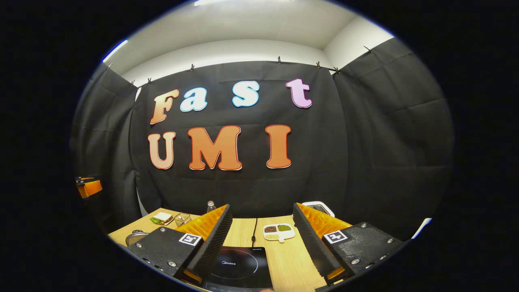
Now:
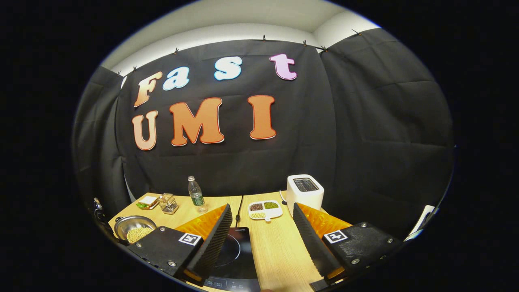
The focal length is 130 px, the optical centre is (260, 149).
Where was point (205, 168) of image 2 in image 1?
[222, 193]
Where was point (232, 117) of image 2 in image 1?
[250, 146]
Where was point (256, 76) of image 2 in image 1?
[273, 104]
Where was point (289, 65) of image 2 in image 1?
[305, 91]
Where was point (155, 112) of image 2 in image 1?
[173, 133]
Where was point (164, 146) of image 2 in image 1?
[181, 168]
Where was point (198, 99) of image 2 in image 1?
[217, 126]
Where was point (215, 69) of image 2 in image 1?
[233, 94]
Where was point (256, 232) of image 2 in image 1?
[270, 251]
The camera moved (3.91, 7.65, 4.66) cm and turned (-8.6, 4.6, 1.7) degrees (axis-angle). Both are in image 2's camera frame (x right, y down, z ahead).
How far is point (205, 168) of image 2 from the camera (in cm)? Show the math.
Match in image 1: (222, 193)
Lens distortion: too large to triangulate
Depth by eye ~ 76.5 cm
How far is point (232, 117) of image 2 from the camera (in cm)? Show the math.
Match in image 1: (250, 146)
Lens distortion: too large to triangulate
Depth by eye ~ 74.5 cm
